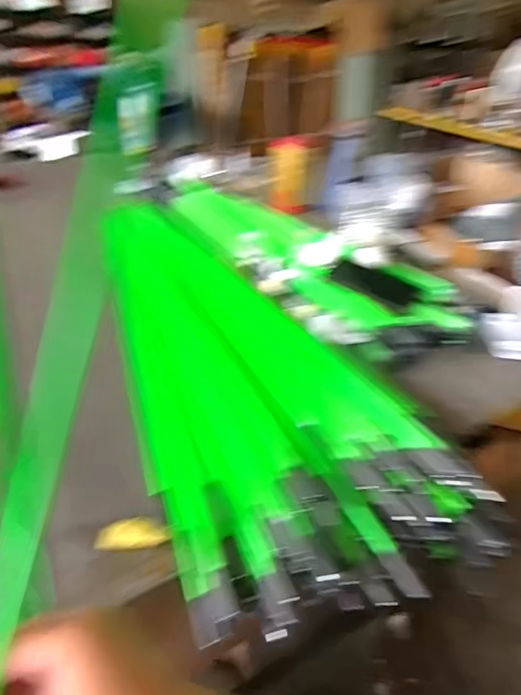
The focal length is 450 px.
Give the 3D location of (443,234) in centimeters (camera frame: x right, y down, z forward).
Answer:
(102.2, -63.1, 251.6)

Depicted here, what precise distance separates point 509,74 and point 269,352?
2.431m

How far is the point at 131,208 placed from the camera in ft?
3.515

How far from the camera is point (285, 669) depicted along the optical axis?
3.045 ft

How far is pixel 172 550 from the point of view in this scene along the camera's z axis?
0.415 metres

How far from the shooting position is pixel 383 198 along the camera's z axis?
8.189ft

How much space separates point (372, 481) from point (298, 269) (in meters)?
0.466

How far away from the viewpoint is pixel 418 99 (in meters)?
2.475

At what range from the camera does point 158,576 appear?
402mm

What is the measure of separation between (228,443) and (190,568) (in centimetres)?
13.1

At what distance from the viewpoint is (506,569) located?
49.05 inches

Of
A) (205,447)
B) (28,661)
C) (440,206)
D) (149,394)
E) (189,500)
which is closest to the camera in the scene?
(28,661)

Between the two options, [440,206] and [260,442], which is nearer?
[260,442]

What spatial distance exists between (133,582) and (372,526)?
0.712 ft

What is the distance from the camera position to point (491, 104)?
2296mm

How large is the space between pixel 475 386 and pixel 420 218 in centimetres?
205.3

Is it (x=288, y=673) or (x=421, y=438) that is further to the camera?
(x=288, y=673)

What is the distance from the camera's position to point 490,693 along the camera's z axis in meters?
1.010

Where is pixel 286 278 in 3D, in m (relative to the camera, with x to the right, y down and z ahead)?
(0.046, -0.123, 0.799)

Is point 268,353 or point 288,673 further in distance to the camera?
point 288,673

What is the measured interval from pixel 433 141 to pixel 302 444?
2538 mm

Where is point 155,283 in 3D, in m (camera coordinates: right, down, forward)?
(-0.178, -0.109, 0.763)

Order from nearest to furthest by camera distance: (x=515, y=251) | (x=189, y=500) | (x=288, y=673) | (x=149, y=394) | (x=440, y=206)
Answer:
(x=189, y=500), (x=149, y=394), (x=288, y=673), (x=515, y=251), (x=440, y=206)
